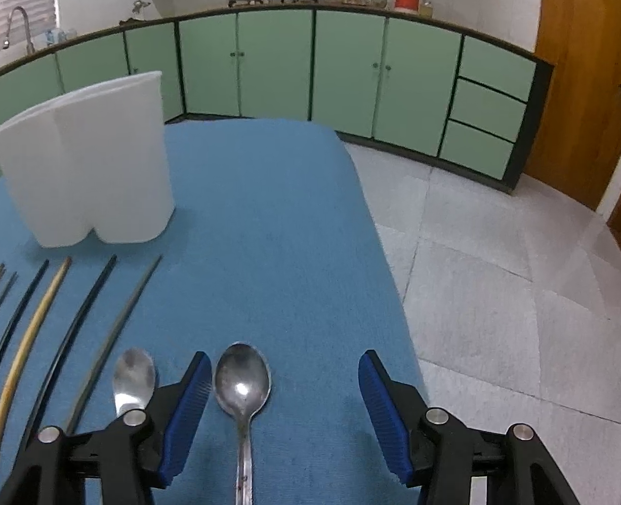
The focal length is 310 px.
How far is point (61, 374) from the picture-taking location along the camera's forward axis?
0.429 feet

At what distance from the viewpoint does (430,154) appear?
1518mm

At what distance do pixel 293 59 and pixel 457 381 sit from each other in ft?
5.371

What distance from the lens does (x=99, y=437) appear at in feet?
0.186

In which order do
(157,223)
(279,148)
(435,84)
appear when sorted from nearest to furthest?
1. (157,223)
2. (279,148)
3. (435,84)

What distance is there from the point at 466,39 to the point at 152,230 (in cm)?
154.5

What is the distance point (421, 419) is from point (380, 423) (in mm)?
18

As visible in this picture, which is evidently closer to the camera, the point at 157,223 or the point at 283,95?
the point at 157,223

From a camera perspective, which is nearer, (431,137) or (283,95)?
(431,137)

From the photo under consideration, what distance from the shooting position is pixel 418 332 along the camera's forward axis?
800 mm

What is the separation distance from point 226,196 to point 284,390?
7.28 inches

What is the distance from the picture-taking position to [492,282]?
96.2cm

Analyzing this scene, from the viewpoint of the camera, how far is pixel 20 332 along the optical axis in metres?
0.144

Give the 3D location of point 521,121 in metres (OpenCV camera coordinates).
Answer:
(1.045, -0.658, 1.175)

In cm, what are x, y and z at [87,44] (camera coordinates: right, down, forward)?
(-107.4, -108.7, 99.5)

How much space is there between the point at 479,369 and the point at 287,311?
0.771m

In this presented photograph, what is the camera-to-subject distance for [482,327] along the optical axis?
2.695 ft

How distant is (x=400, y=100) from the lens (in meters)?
1.399

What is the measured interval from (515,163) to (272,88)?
1.387 m

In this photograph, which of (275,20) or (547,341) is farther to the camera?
(275,20)

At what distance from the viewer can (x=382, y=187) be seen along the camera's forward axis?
4.390 feet

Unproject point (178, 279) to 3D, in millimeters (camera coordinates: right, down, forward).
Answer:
(-88, 17, 195)

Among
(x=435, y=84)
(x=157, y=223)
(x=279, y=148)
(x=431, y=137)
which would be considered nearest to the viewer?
(x=157, y=223)
